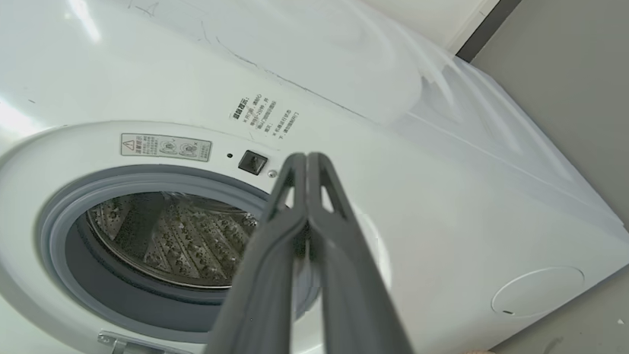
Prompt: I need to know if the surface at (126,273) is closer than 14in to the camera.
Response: no

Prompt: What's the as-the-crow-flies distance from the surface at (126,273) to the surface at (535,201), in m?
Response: 0.563m

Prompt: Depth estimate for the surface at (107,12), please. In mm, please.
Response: 243mm

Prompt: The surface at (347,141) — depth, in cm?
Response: 32.1cm

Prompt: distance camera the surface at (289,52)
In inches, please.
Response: 12.9in

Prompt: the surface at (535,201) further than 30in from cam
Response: no

